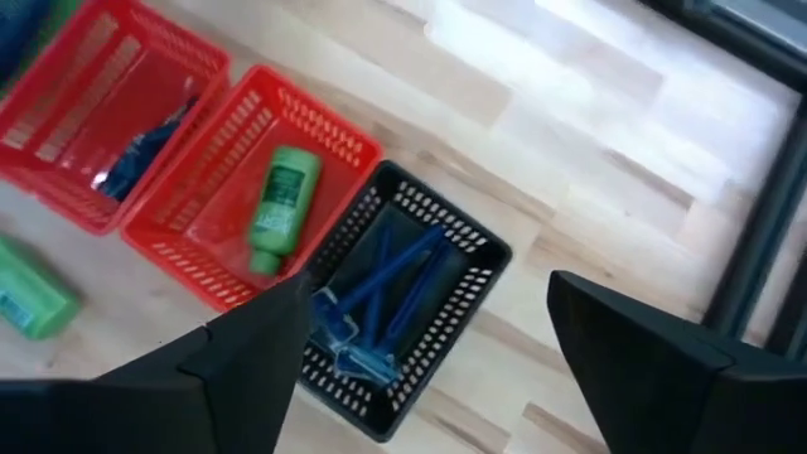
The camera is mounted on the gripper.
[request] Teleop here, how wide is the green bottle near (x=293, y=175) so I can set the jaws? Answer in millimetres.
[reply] 33 millimetres
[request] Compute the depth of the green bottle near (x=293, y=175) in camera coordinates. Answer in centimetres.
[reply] 30.8 centimetres
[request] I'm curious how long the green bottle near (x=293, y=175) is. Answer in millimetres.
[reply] 96 millimetres
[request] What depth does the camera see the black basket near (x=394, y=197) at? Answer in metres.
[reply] 0.323 metres
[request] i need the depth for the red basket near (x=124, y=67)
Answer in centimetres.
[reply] 33.6 centimetres
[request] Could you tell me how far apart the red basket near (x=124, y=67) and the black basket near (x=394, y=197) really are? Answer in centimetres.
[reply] 24.8 centimetres
